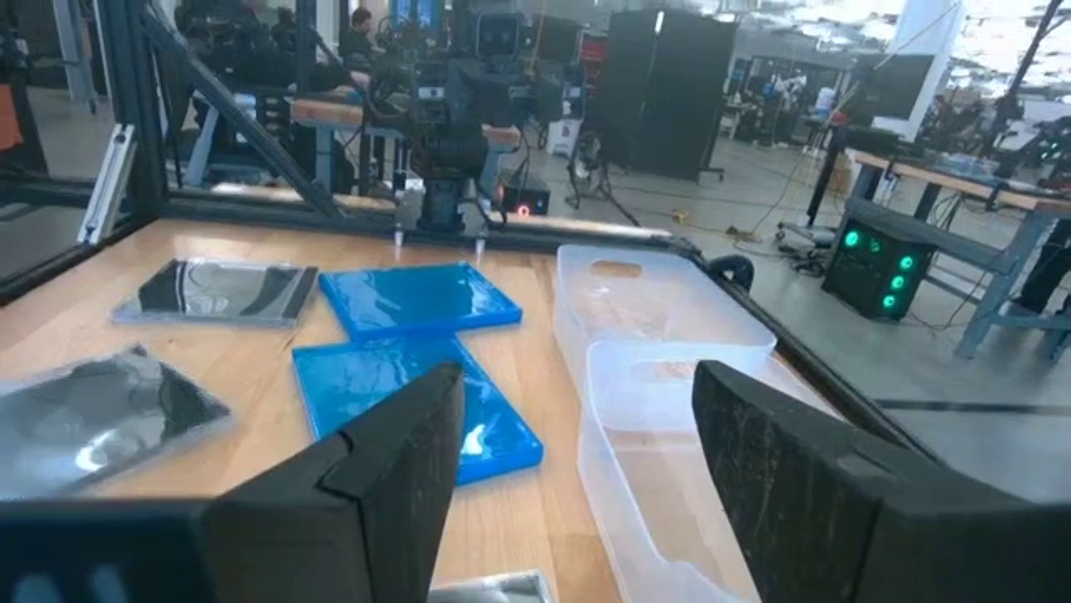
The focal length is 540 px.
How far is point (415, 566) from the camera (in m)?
0.07
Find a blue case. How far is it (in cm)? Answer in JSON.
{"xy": [392, 302], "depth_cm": 52.5}
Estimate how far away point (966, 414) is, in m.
2.32
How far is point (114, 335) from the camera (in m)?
0.42
